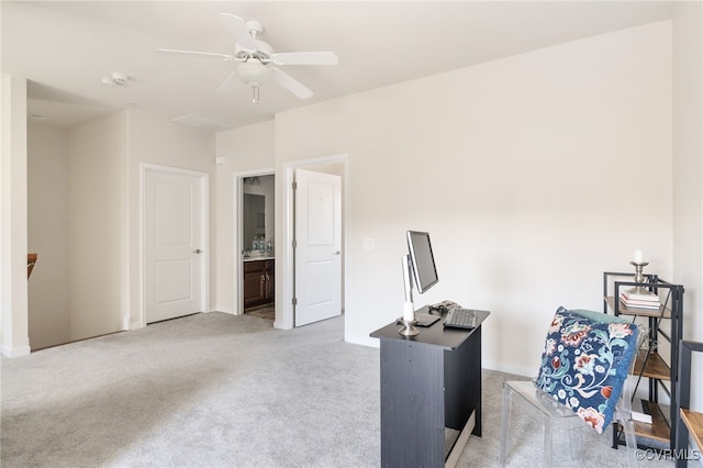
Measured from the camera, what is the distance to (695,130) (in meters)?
2.04

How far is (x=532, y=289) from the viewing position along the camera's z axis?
297 cm

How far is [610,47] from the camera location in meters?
2.68

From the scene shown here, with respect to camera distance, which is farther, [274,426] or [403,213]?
[403,213]

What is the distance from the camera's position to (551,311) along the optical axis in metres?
2.90

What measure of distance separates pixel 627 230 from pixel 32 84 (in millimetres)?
5443

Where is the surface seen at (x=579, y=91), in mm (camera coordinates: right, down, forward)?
(1736, -1084, 2777)

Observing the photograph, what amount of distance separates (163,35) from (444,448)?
320 cm

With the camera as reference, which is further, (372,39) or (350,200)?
(350,200)

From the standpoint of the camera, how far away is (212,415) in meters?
2.37

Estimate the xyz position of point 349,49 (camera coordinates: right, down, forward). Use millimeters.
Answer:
(-13, -1476, 2926)

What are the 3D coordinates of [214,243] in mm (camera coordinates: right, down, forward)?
(-2022, 138, 5391)

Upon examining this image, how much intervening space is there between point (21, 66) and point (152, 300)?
2779mm

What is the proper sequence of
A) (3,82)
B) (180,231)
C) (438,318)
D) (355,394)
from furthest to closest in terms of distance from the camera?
(180,231), (3,82), (355,394), (438,318)

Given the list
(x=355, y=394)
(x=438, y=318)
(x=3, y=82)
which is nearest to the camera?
(x=438, y=318)

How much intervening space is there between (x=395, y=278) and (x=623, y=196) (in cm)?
195

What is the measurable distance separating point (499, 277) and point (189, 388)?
8.67 ft

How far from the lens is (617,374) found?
4.96 feet

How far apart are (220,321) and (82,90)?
303cm

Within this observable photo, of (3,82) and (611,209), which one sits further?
(3,82)

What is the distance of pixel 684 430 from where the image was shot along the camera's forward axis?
1.35 metres

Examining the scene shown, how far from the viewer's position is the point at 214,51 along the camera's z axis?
2906mm

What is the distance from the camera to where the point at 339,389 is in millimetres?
2770
